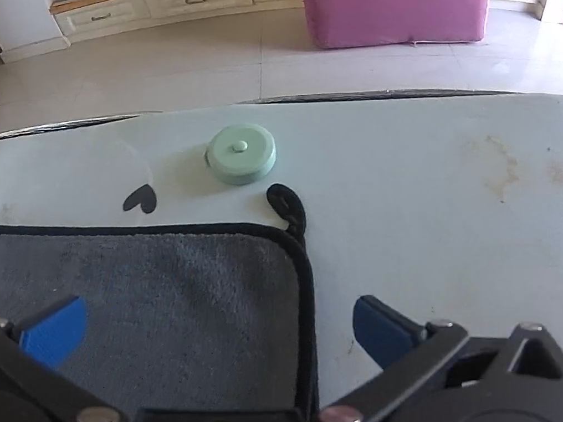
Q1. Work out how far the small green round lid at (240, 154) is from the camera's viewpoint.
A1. 30.4 cm.

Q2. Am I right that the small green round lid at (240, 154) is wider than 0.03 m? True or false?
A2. True.

